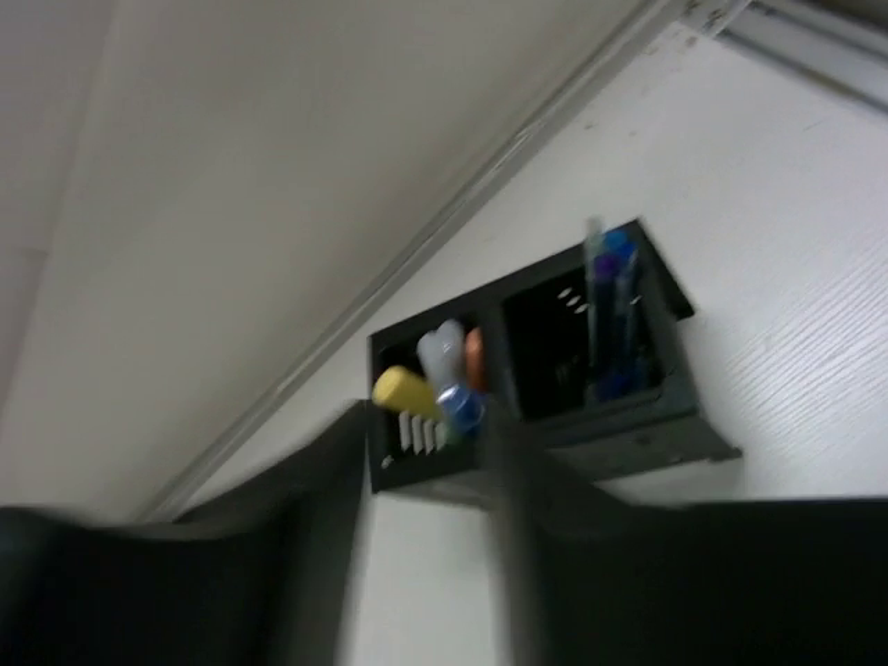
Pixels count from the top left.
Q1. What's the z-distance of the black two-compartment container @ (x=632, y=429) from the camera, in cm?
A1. about 24.8 cm

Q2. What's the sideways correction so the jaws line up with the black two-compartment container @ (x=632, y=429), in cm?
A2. right 9.0 cm

